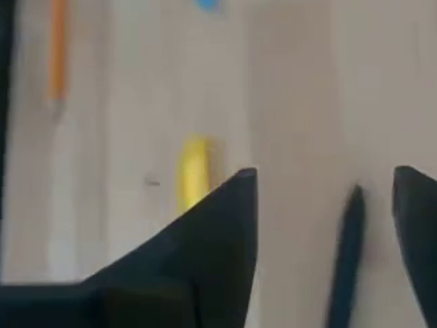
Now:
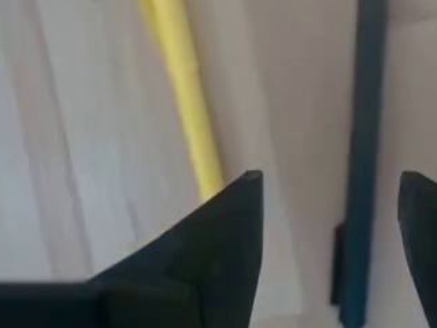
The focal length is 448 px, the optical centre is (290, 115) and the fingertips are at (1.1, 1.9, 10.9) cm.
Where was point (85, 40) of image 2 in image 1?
[134, 218]
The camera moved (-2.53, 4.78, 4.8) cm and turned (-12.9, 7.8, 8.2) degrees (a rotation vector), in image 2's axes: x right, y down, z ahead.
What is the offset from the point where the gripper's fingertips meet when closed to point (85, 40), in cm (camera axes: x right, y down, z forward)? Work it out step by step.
Same point in image 1: (134, 218)
Lens distortion: small
With the camera's turn undone = (134, 218) rotated by (12.9, -7.8, -8.2) degrees = (78, 144)
Disparity in y = 144 - 40 = 104 px
Pixels from centre = 144 - 115 = 29 px
Depth = (focal length * move down - pixels from centre * move ahead) / disparity = (448 * 4.78 - 29 * 4.8) / 104 = (2141.44 - 139.2) / 104 = 2002.24 / 104 = 19.3 cm
Right of the camera = (x - centre x) * depth / focal length = (85 - 290) * 19.3 / 448 = -8.8 cm
Down from the camera = (y - centre y) * depth / focal length = (40 - 115) * 19.3 / 448 = -3.2 cm
From the fingertips = (right, down, depth) - fingertips = (-8.8, -3.2, 19.3) - (1.1, 1.9, 10.9) = (-9.9, -5.1, 8.4) cm
Between the fingers? no
